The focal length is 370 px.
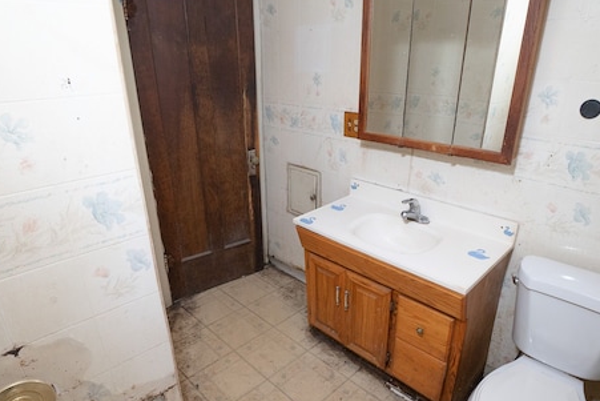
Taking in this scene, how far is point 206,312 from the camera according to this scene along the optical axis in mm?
2422

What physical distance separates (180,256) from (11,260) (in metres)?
1.58

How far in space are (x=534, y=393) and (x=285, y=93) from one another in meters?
2.02

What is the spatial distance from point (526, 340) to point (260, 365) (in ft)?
4.25

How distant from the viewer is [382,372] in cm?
187

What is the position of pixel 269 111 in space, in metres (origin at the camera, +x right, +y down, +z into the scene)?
(-0.21, -0.59, 2.58)

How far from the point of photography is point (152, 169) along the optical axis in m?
2.21

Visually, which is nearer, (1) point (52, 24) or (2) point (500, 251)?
(1) point (52, 24)

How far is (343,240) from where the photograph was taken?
1.71 meters

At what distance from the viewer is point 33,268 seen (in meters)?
0.94

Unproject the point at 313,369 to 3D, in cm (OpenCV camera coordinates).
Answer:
(7, 92, 194)

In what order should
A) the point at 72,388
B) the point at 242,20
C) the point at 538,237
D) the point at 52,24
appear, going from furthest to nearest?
the point at 242,20 > the point at 538,237 > the point at 72,388 > the point at 52,24

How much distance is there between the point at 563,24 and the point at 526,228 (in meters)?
0.76

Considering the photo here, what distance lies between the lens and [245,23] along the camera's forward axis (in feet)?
7.80

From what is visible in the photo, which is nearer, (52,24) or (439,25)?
(52,24)

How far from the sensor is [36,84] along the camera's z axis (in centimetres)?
87

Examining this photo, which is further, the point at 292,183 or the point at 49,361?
the point at 292,183

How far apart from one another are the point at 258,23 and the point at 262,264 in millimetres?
1699

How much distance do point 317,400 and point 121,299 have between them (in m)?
1.13

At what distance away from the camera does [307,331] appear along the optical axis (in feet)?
7.30

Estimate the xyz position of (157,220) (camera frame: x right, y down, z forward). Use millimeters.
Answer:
(-885, 133, 2305)

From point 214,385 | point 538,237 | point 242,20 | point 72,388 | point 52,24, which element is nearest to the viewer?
point 52,24

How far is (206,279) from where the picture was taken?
8.63 feet
